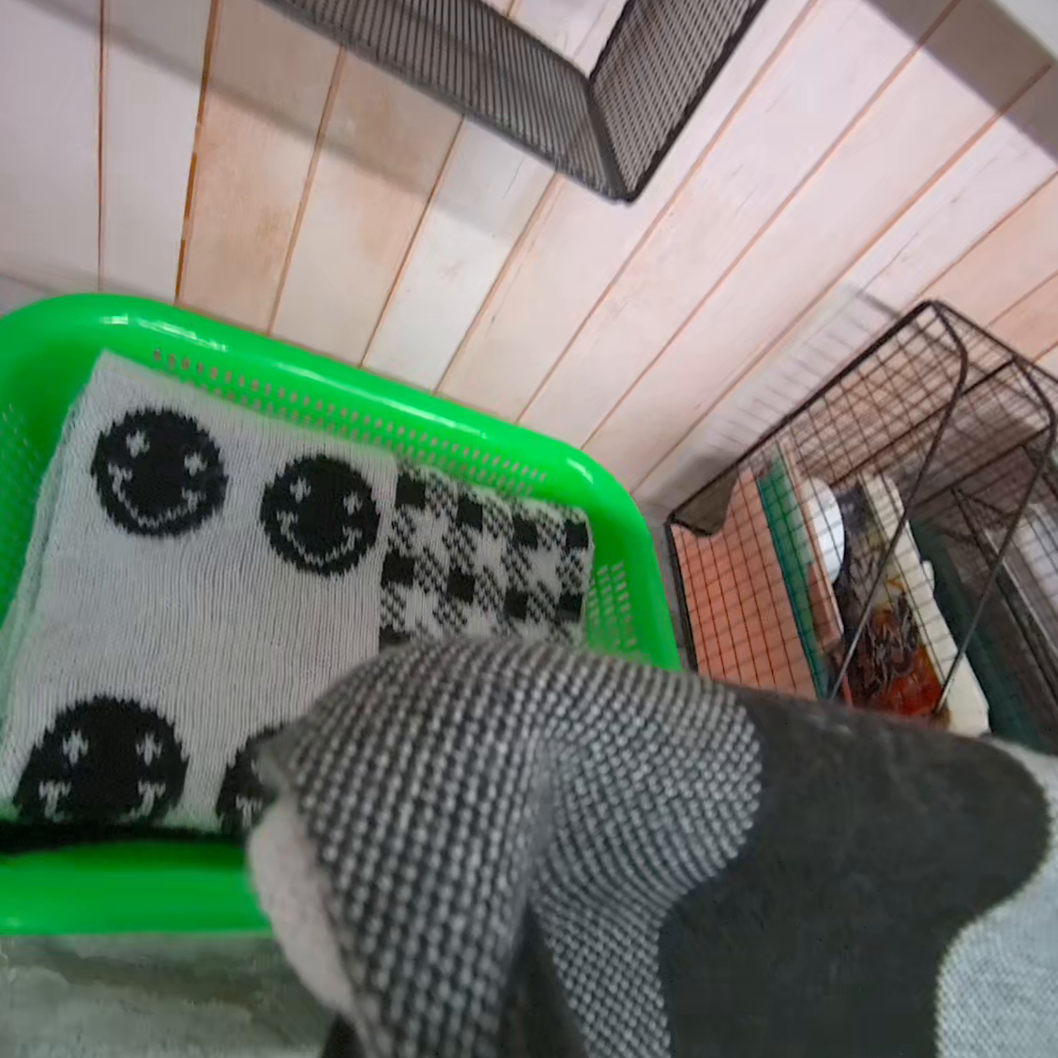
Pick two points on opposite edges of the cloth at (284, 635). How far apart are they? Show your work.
True span ≈ 18.9 cm
Opposite edges: (219, 832), (349, 442)
Span in the image = √((349 - 219)² + (832 - 442)²) = 411 px
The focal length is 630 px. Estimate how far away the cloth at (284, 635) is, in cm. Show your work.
Depth = focal length · true span / span in the image = 630 · 18.9 / 411 = 29.0 cm
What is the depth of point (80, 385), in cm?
31.4
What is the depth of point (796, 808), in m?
0.107
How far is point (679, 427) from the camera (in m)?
0.549
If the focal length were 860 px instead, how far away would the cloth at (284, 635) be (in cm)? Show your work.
Depth = focal length · true span / span in the image = 860 · 18.9 / 411 = 39.5 cm
